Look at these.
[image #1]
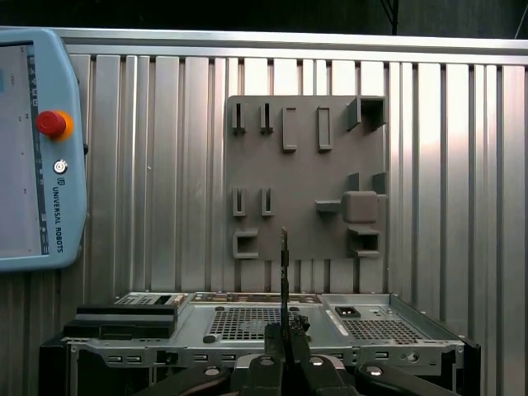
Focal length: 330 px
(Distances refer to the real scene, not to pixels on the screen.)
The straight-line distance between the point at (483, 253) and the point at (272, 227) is 29 centimeters.
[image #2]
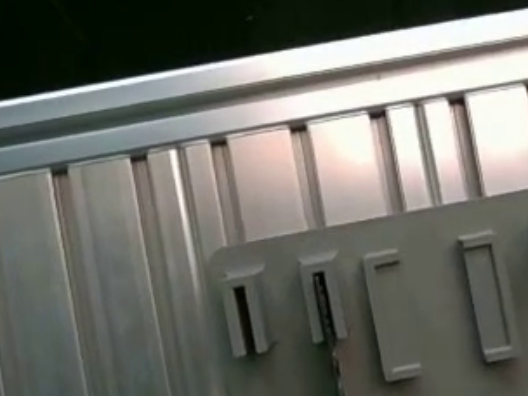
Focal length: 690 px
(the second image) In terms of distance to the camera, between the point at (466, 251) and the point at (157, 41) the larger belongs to the point at (157, 41).
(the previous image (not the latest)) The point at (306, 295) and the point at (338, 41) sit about 34 centimeters from each other.
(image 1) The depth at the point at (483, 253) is 44 centimeters.
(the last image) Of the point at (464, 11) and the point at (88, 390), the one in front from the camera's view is the point at (88, 390).
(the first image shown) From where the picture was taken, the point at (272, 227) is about 43 centimeters away.
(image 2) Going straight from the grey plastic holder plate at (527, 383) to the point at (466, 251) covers 7 centimeters.
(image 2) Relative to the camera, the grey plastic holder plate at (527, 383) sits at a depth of 32 centimeters.
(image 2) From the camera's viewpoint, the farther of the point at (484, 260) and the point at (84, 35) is the point at (84, 35).
